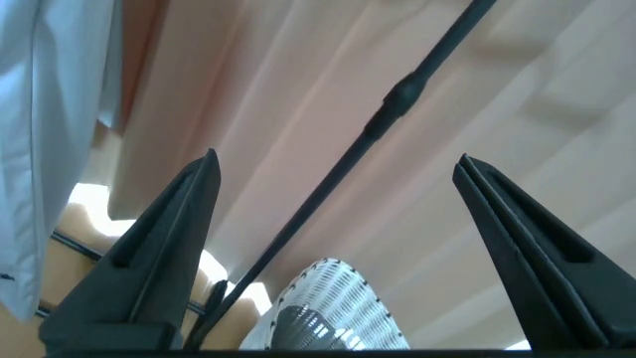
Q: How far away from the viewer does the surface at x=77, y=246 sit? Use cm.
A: 73.3
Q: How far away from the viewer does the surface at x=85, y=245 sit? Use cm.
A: 74.7
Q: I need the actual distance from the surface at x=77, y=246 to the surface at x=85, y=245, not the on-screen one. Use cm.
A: 1.8
